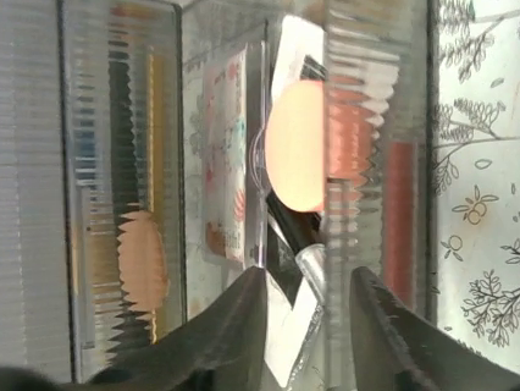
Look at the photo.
Q1. Sideways adjustment for the dark stick at (286, 230)? I need it in cm. Round it.
A1. left 1 centimetre

Q2. How far must the jaws travel forward to reach the level of the dark stick at (286, 230)? I need it in cm. Round it.
A2. approximately 7 centimetres

Q3. Ignoring left-right and up-down, how far ahead of the fingers along the approach axis is the white palette at (298, 43)? I need it in cm. Round it.
A3. approximately 14 centimetres

